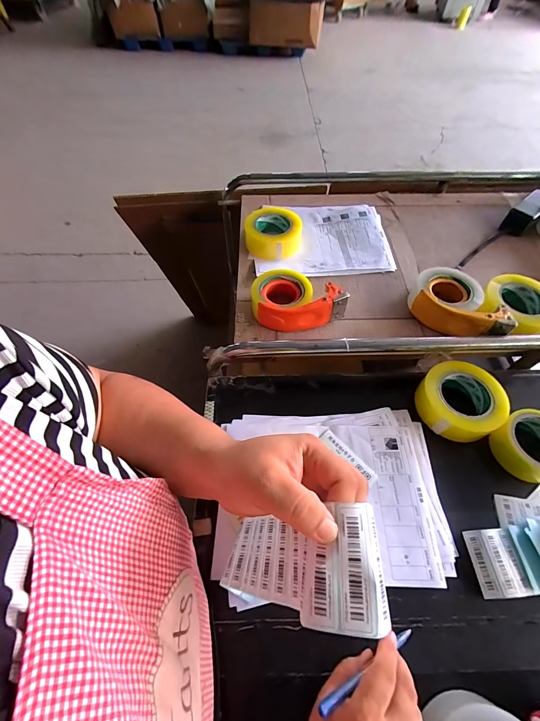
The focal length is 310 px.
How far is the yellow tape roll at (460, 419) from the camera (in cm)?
50.3
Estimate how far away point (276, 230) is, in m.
0.659
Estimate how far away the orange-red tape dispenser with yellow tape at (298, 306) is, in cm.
58.0
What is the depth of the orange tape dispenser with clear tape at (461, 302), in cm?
57.2
